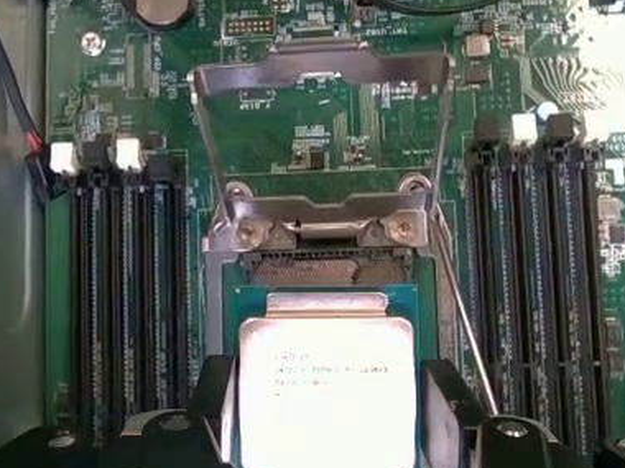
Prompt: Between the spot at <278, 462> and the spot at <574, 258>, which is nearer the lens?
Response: The spot at <278, 462>.

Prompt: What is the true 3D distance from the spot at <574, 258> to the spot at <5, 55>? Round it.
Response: About 18 centimetres.

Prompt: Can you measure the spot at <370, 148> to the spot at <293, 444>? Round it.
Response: About 10 centimetres.

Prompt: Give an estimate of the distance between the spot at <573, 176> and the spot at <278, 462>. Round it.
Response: About 12 centimetres.

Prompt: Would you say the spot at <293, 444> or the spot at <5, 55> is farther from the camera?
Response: The spot at <5, 55>.

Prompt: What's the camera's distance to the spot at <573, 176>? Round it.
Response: About 20 centimetres.

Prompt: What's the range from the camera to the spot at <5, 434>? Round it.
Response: About 19 centimetres.

